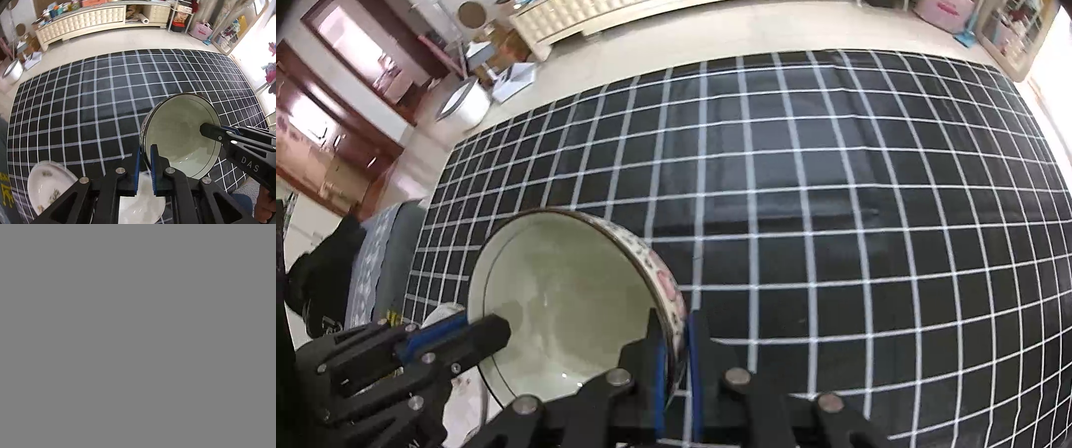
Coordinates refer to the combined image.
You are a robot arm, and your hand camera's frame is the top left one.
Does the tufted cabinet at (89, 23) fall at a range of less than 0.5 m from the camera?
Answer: No
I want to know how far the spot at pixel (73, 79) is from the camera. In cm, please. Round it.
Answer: The depth is 34 cm.
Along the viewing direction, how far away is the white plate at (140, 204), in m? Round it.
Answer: Close to 0.20 m.
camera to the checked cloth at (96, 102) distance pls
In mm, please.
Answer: The checked cloth at (96, 102) sits about 310 mm away.
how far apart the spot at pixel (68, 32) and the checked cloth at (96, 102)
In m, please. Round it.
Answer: That's roughly 1.42 m.
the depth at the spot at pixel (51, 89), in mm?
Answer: It's about 320 mm away.
